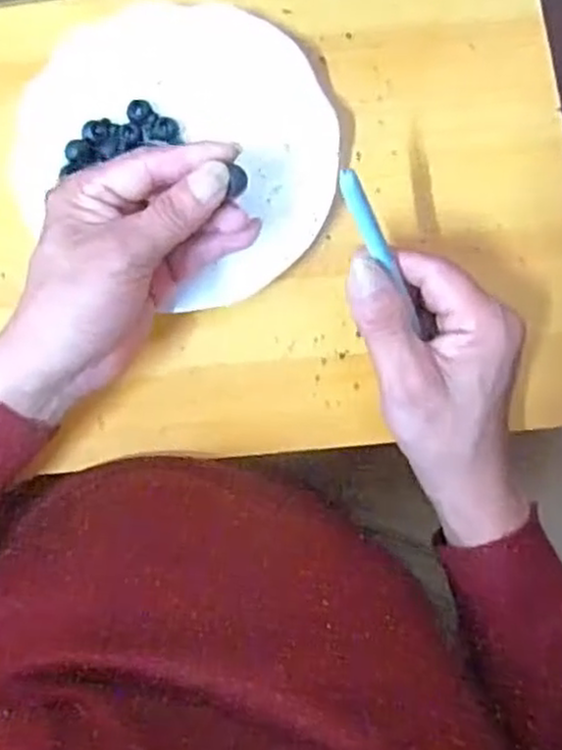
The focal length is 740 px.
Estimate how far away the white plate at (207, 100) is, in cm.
44.0
